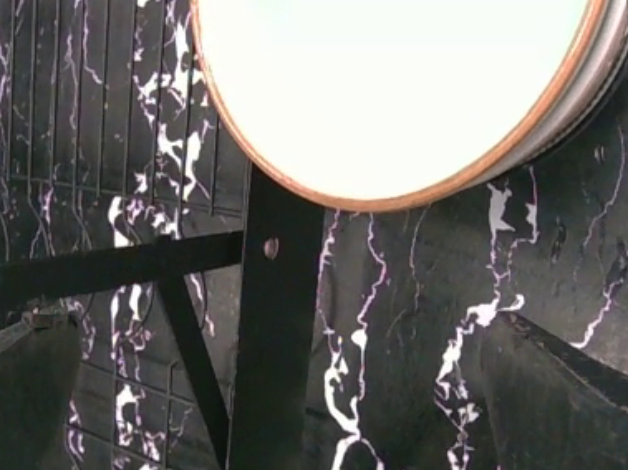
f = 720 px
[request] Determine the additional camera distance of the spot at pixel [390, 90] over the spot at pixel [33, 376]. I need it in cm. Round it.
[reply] 5
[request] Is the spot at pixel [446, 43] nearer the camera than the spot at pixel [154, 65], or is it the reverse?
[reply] spot at pixel [446, 43]
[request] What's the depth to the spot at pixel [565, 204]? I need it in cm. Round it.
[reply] 25
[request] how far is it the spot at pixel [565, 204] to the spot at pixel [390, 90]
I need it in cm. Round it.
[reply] 11
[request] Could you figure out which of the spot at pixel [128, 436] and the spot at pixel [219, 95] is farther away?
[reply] spot at pixel [128, 436]
